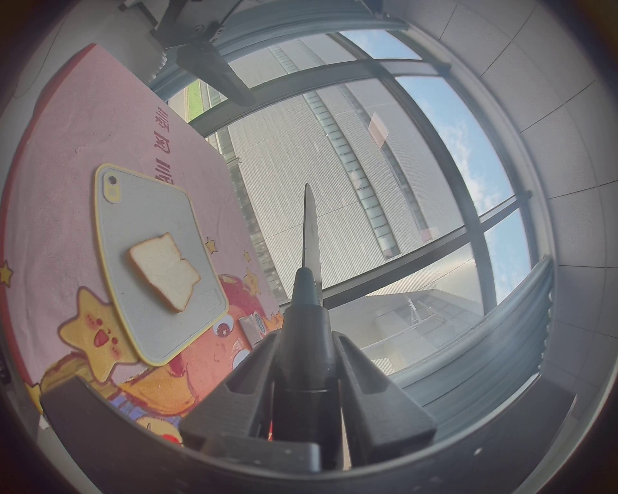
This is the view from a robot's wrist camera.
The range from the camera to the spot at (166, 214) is 21.7 cm.
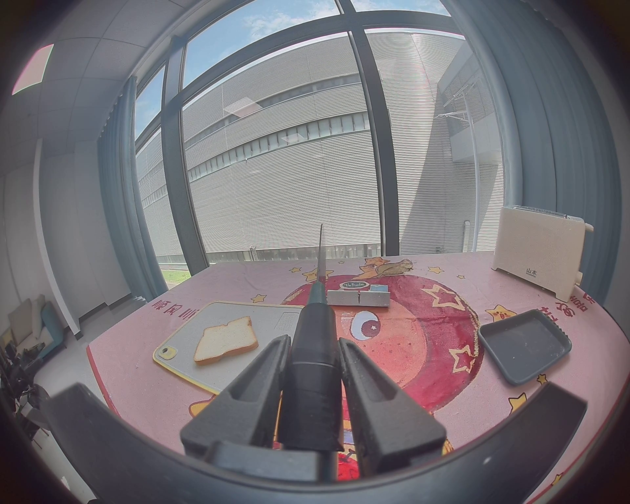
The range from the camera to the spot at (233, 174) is 99.2 cm.
